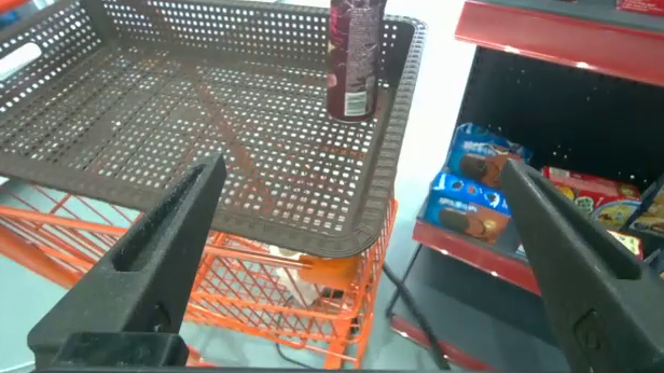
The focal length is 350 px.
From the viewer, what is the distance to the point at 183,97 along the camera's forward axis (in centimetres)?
47.9

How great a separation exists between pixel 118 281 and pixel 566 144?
73.5 cm

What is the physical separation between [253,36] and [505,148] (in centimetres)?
47.9

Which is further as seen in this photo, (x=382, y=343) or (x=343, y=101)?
(x=382, y=343)

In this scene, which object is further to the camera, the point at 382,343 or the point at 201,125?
the point at 382,343

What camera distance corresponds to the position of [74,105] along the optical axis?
47.2 centimetres

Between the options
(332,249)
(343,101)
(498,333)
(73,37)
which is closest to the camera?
(332,249)

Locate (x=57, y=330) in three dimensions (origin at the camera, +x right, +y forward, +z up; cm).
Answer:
(-5.3, 6.7, -2.8)

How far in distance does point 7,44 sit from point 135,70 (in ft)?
0.503

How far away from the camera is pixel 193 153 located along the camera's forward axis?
40.7 centimetres

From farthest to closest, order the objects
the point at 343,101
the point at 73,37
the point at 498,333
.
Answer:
1. the point at 498,333
2. the point at 73,37
3. the point at 343,101

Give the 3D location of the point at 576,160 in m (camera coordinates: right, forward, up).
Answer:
(0.448, 0.639, 0.048)

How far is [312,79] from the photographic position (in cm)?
49.9

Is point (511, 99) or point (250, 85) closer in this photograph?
point (250, 85)

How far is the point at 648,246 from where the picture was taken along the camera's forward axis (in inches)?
24.53

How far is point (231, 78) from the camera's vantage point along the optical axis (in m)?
0.508

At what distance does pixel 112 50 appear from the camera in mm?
559

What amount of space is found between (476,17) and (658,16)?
0.514 feet

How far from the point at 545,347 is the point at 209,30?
3.367 feet

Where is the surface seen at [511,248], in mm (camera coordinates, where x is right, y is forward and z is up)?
(310, 603, -107)

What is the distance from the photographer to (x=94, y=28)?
554 mm

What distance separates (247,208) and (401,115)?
0.173 metres

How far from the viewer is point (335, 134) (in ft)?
1.379
